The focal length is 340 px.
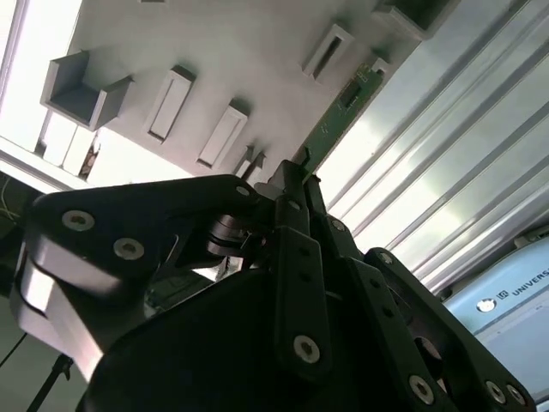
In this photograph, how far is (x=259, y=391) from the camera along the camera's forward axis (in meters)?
0.06

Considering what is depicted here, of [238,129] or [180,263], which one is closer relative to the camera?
[180,263]

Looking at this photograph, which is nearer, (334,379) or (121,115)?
(334,379)

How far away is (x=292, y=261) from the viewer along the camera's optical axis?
8.8cm

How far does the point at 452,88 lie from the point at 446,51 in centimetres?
2.8

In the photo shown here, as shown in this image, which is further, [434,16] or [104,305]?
[434,16]

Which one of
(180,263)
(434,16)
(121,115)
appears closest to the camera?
(180,263)

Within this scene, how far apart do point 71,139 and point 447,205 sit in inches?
13.27

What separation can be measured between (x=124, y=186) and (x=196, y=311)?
4.1 centimetres

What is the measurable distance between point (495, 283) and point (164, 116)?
12.79 inches

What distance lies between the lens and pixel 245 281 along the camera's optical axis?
0.08 m

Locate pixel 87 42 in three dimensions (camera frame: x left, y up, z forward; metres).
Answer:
(0.134, 0.116, 0.242)

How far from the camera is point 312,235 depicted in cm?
13.1

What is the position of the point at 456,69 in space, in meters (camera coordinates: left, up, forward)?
(-0.135, 0.098, 0.247)

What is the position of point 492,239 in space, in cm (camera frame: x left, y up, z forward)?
(-21.1, -3.4, 32.3)

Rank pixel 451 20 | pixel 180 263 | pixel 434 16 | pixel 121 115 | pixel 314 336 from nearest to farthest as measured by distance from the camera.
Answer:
pixel 314 336 < pixel 180 263 < pixel 434 16 < pixel 451 20 < pixel 121 115

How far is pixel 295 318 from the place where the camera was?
0.233 feet

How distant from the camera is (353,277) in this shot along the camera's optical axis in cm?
9.6

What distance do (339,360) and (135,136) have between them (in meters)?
0.26

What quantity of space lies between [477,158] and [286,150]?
0.16 metres

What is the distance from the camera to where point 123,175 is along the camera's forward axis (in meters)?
0.31

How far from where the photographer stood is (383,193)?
304 millimetres

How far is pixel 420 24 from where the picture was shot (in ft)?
0.67
